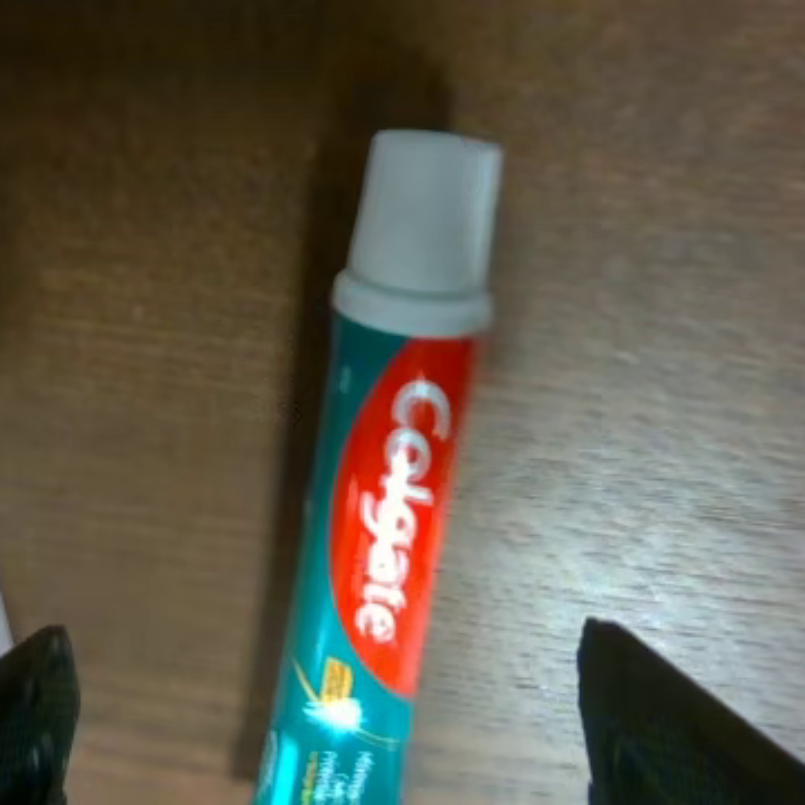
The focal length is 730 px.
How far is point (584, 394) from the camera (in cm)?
11.6
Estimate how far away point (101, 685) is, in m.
0.154
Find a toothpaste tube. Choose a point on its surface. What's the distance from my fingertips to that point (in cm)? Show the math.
Where the fingertips would meet: pixel (307, 666), depth ~ 9.5 cm
Toothpaste tube: pixel (412, 298), depth ~ 9.4 cm
Forward = object depth - fingertip depth = 9.4 - 9.5 = -0.1 cm
Right of the fingertips ~ 1.4 cm
Down from the fingertips ~ -4.8 cm
Straight-line distance = sqrt(forward**2 + right**2 + down**2) = sqrt((-0.1)**2 + 1.4**2 + (-4.8)**2) = 5.0 cm
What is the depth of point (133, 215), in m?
0.112
